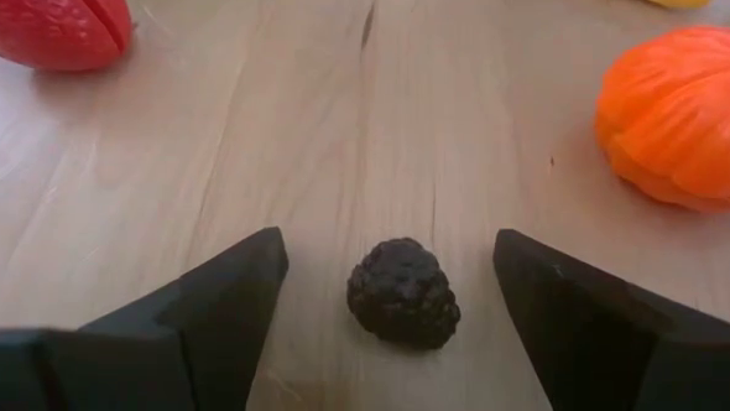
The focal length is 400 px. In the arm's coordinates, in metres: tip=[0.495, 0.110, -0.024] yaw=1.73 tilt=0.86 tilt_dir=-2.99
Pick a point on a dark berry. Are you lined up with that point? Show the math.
Dark berry: at (403, 292)
Spot straight below the gripper: (392, 253)
Offset right in the image ≈ 0.001 m
Offset up in the image ≈ -0.014 m
Image right, in the arm's axes = (cos(yaw), sin(yaw)) = (cos(1.73), sin(1.73)) = (-0.159, 0.987)
Image up, in the arm's axes = (-sin(yaw), cos(yaw)) = (-0.987, -0.159)
Move = offset right × image right + offset up × image up = 0.001 × (-0.159, 0.987) + (-0.014) × (-0.987, -0.159) = (0.014, 0.003) m
Target = tip + move = (0.495, 0.110) + (0.014, 0.003) = (0.509, 0.113) m
Distance to move = √(0.014² + 0.003²) = 0.014 m
Lined up (within 0.02 m)? 0.014 < 0.02, so yes
